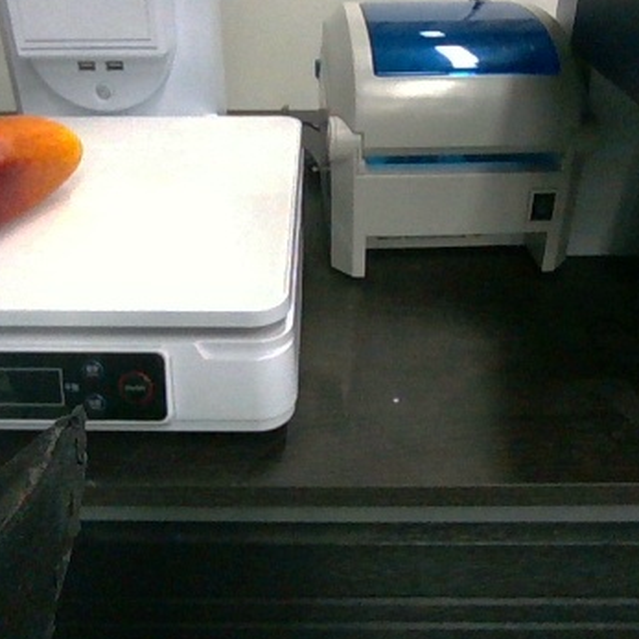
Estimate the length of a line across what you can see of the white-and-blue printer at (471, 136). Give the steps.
True span: about 17.4 cm
Edge pixels: (326, 140), (586, 133)
Span in pixels = sqrt((586 - 326)^2 + (140 - 133)^2) = 260 px
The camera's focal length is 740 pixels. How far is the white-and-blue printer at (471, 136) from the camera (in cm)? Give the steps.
Depth = focal length * true span / span in pixels = 740 * 17.4 / 260 = 49.5 cm
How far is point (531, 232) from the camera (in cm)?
55.8
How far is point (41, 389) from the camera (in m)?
0.36
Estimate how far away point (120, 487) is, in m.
0.37
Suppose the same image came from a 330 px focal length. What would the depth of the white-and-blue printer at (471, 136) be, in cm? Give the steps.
Depth = focal length * true span / span in pixels = 330 * 17.4 / 260 = 22.1 cm
